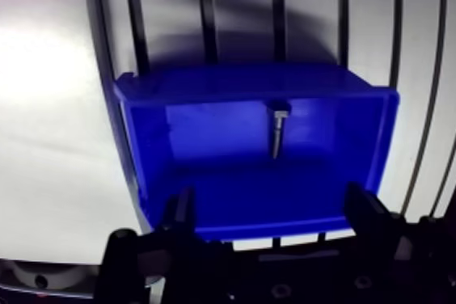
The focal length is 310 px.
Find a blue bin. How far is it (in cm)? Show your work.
Position in the image: (196, 116)
Edge pixels: (255, 65), (267, 236)
Span in the image = √((267 - 255)² + (236 - 65)²) = 171 px
Actual span ≈ 11.7 cm
Distance = focal length · actual span / span in the image = 310 · 11.7 / 171 = 21.2 cm
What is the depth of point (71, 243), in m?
0.29
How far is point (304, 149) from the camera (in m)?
0.25
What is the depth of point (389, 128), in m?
0.16
